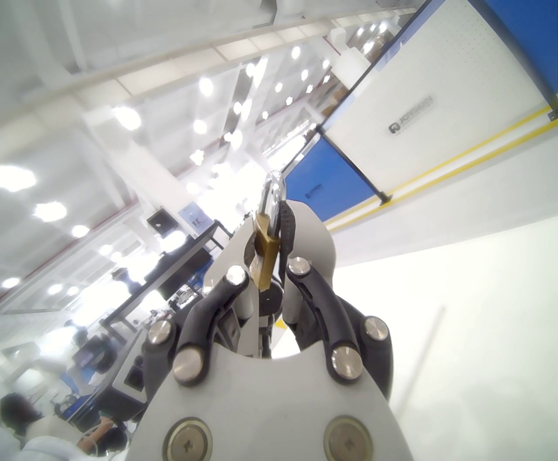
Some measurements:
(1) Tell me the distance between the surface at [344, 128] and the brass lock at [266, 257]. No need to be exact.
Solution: My estimate is 9 feet.
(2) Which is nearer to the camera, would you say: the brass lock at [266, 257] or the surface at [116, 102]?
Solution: The brass lock at [266, 257], I think.
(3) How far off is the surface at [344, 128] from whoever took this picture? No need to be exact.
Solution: Maybe 8 feet.
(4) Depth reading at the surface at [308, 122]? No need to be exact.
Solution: Estimated at 27 feet.
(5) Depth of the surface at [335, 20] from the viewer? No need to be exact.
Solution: Somewhere near 21 feet.
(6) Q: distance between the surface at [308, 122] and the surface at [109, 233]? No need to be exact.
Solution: Around 27 feet.
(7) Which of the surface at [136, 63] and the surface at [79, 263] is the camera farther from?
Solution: The surface at [79, 263], I'd say.
